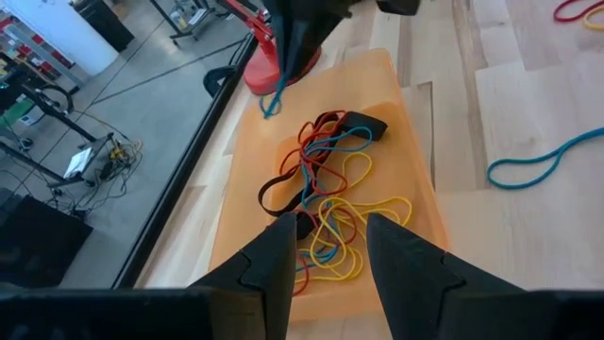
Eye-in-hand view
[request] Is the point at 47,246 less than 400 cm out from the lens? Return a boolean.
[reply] true
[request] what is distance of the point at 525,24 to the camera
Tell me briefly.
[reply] Depth: 33.9 cm.
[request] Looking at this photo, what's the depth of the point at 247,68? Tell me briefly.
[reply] 56.2 cm.
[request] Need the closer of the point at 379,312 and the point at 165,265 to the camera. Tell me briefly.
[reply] Looks like the point at 379,312.
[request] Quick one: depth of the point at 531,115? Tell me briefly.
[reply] Around 27.0 cm.
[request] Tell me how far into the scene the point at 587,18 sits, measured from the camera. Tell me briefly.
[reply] It's about 30.4 cm away.
